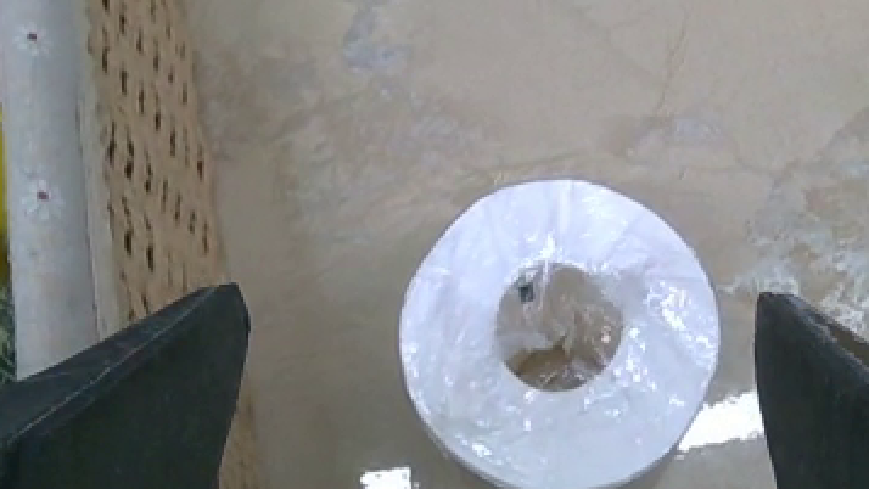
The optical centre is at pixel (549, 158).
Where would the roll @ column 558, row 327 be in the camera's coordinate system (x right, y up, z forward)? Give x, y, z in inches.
(0.1, -2.0, 11.5)

